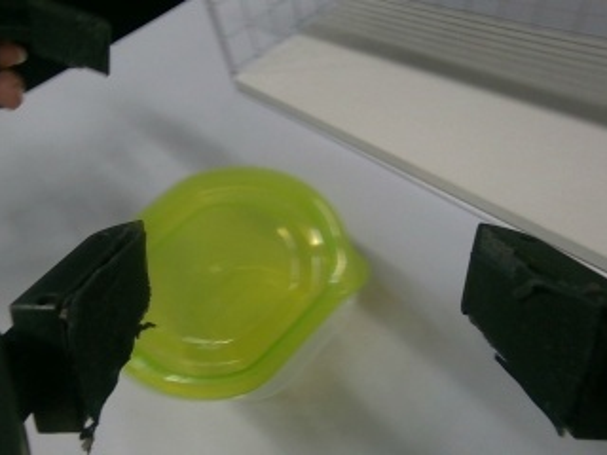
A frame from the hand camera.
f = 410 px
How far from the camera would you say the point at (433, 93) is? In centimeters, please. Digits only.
27.9
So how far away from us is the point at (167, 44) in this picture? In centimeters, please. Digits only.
42.5
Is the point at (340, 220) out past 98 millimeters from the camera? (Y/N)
Y
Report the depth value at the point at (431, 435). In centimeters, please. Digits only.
17.0
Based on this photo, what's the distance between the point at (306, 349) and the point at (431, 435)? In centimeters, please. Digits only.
6.3
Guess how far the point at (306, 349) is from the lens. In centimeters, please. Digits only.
19.9
